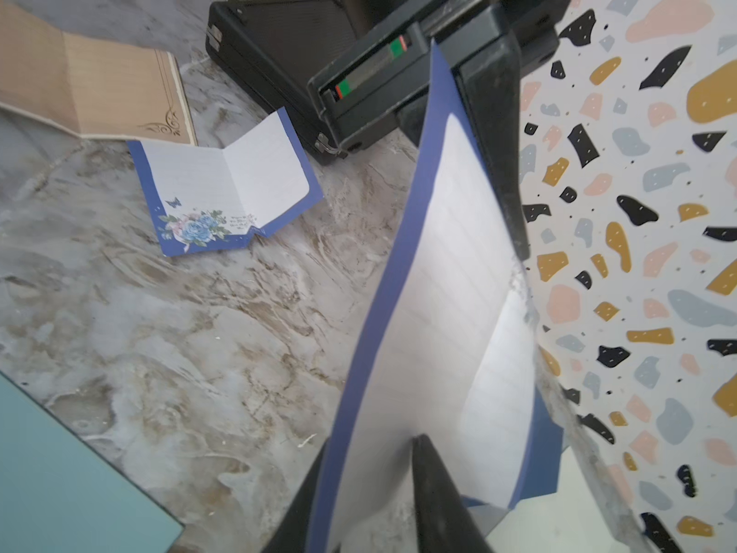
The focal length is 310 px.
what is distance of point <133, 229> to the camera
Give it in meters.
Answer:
0.273
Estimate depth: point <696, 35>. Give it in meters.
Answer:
0.329
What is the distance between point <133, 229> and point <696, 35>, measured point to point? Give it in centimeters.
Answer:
60.8
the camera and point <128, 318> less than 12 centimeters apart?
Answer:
No.
